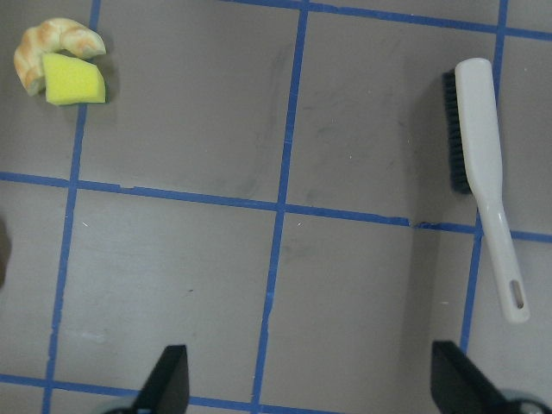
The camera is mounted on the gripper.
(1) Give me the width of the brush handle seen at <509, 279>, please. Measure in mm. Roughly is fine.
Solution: 25 mm.
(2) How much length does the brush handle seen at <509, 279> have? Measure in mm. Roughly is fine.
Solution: 128 mm.
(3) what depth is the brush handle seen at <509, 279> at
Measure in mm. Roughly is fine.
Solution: 414 mm.
